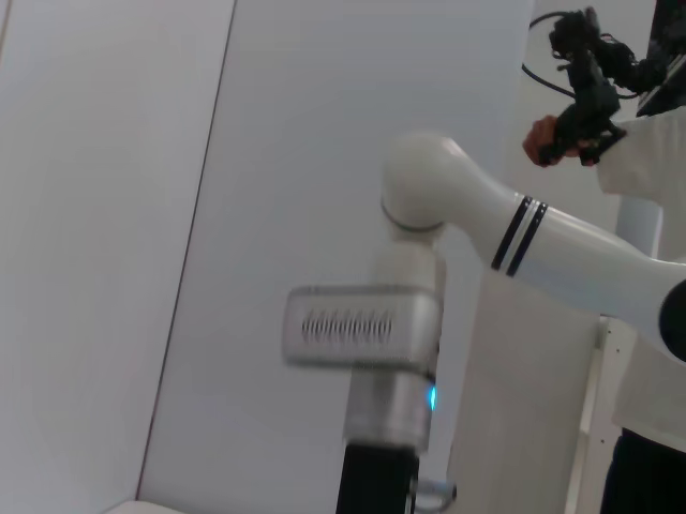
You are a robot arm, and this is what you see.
The depth of the spot at x=160, y=110 is 74.9 cm.
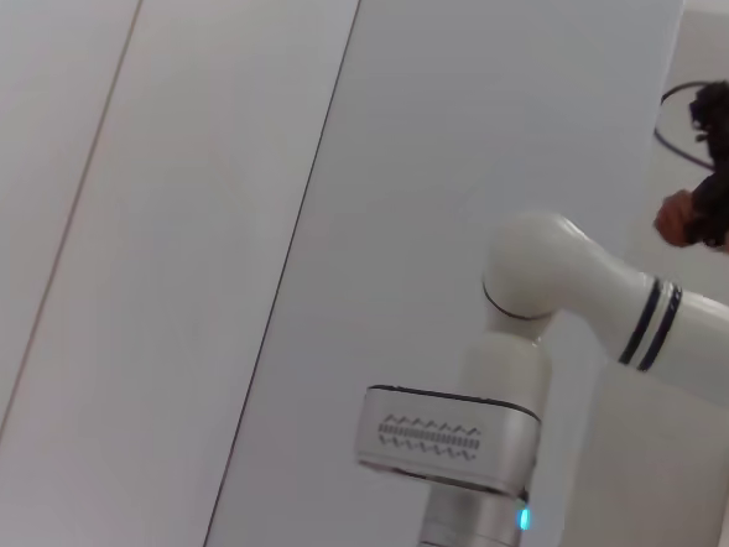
The depth of the spot at x=103, y=3 is 56.5 cm.
